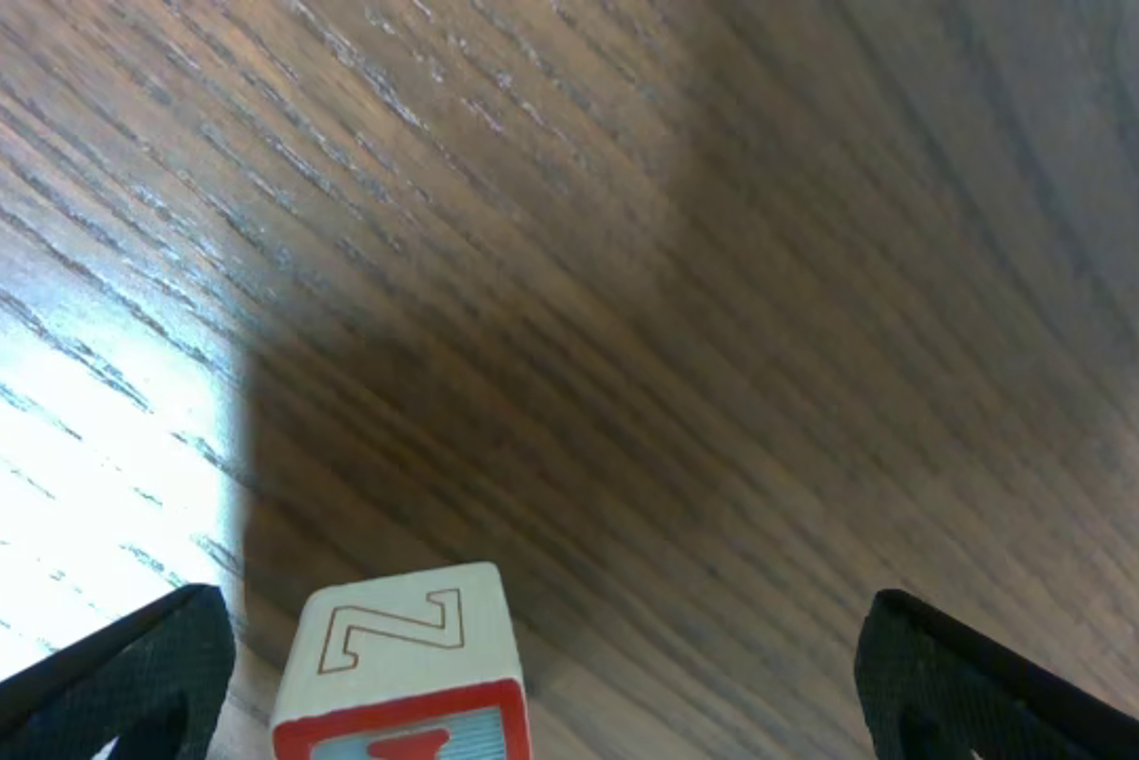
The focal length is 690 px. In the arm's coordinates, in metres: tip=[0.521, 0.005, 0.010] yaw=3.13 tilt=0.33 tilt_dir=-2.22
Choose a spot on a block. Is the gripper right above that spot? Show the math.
Block: pixel (403, 682)
Spot straight below the gripper: (527, 609)
Error right in the picture ≈ -0.018 m
Error up in the picture ≈ 0.001 m
Picture right, in the arm's axes = (cos(yaw), sin(yaw)) = (cos(3.13), sin(3.13)) = (-1.000, 0.012)
Picture up, in the arm's axes = (-sin(yaw), cos(yaw)) = (-0.012, -1.000)
Move = error right × picture right + error up × picture up = -0.018 × (-1.000, 0.012) + 0.001 × (-0.012, -1.000) = (0.018, -0.001) m
Goal = tip + move = (0.521, 0.005) + (0.018, -0.001) = (0.539, 0.004) m
Length of the move = √(0.018² + (-0.001)²) = 0.018 m
Lined up (within 0.02 m)? 0.018 < 0.02, so yes
